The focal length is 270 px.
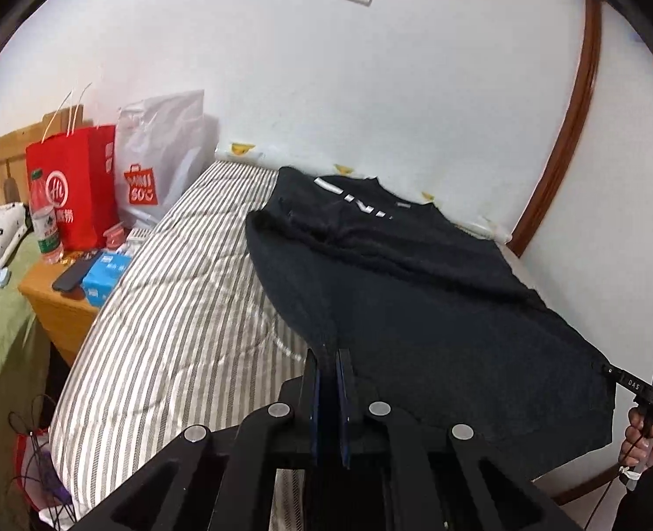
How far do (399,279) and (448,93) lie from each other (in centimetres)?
56.9

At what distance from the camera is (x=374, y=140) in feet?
2.054

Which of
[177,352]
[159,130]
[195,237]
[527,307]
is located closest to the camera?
[177,352]

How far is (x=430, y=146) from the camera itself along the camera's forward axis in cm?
64.2

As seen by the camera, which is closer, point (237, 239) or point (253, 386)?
point (253, 386)

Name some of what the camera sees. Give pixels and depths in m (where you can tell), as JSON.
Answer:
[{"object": "wooden nightstand", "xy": [55, 299]}, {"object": "plastic bottle", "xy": [44, 220]}, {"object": "white wall", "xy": [374, 93], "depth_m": 0.554}, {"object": "black T-shirt", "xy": [418, 299], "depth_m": 0.310}, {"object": "striped bed", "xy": [177, 325], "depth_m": 0.207}]

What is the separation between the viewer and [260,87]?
20.49 inches

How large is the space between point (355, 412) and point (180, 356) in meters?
0.170

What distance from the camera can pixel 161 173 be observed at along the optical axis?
48.2 centimetres

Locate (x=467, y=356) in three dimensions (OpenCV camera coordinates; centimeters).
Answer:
(15.1, 9.4, 24.8)

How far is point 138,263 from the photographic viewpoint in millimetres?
251

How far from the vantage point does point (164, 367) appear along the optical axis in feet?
0.564

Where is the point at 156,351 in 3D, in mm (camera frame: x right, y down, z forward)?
(-138, 67, 180)

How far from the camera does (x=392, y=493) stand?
43 mm

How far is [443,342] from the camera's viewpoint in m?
0.258

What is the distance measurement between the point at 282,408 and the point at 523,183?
99.2cm

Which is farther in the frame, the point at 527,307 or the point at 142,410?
the point at 527,307

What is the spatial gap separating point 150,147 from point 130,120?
0.083 m
